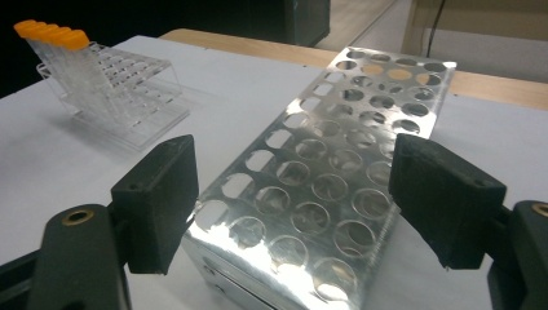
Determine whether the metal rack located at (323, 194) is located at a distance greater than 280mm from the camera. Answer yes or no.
No.
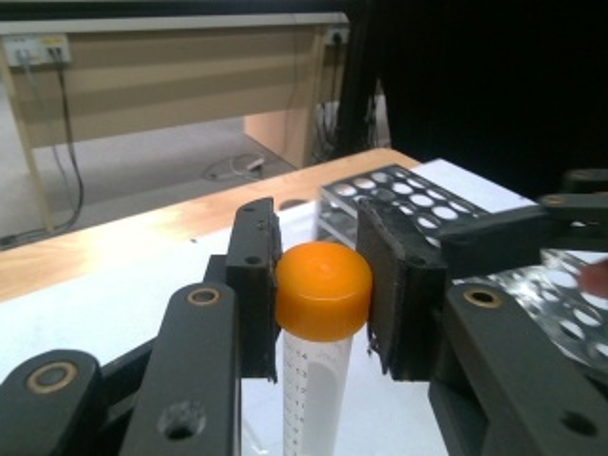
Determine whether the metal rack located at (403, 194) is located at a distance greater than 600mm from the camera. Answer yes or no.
No.
